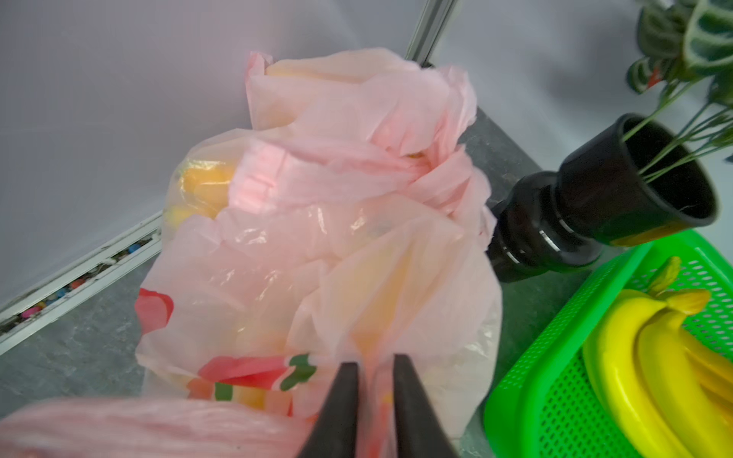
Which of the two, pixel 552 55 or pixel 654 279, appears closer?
pixel 654 279

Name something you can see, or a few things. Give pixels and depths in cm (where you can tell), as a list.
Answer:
- filled bag (316, 237)
- black vase (594, 198): 20.6 cm

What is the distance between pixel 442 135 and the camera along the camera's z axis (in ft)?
0.44

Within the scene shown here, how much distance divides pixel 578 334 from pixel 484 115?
0.36 m

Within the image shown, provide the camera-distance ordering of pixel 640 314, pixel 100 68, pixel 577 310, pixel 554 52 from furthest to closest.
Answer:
pixel 554 52 → pixel 640 314 → pixel 577 310 → pixel 100 68

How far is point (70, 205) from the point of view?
218 mm

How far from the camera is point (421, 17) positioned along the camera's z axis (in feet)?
1.34

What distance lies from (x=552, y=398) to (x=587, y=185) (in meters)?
0.23

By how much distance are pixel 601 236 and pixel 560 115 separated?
27.4 centimetres

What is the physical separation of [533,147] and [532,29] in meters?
0.17

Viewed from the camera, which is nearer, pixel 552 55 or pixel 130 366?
pixel 130 366

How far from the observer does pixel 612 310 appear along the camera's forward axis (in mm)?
283

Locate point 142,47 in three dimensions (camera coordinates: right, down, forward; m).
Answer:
(-0.163, -0.120, 0.184)

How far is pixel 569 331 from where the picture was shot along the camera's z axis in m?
0.22

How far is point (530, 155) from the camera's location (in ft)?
1.48

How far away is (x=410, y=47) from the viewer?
454mm

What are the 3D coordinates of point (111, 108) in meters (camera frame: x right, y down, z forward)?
(-0.196, -0.083, 0.195)

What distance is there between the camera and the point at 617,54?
33.2 centimetres
